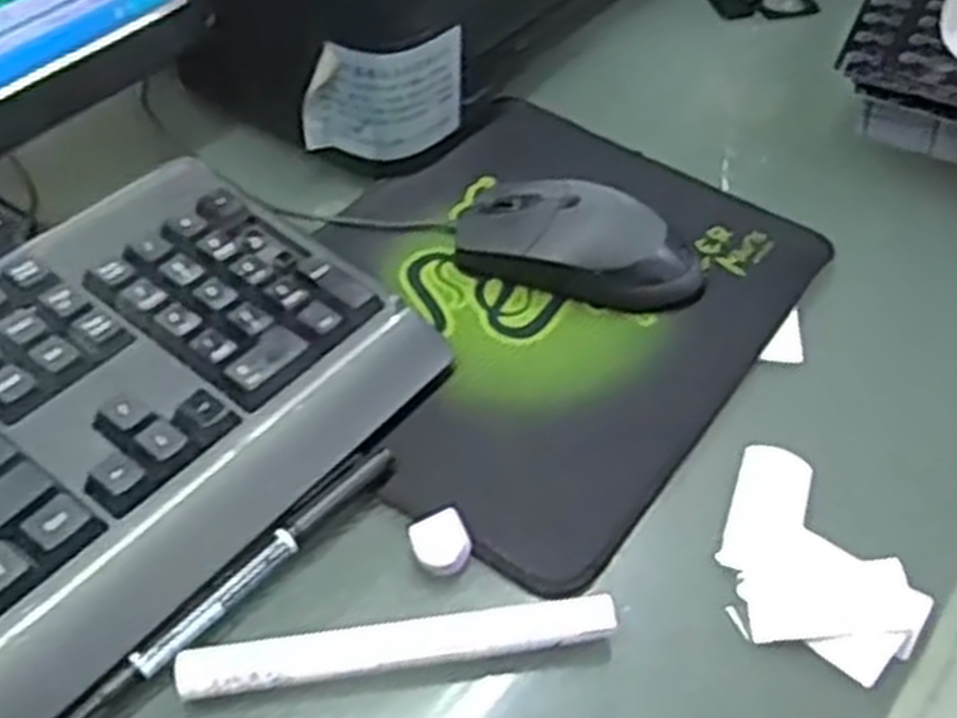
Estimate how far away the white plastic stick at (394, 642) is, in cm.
38.0
